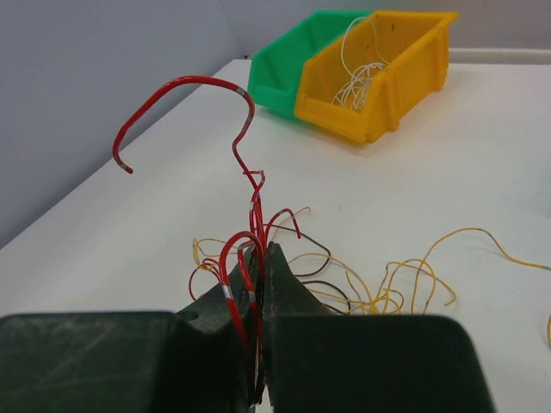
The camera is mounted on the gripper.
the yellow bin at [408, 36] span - 197 millimeters
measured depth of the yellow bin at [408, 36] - 435 millimeters
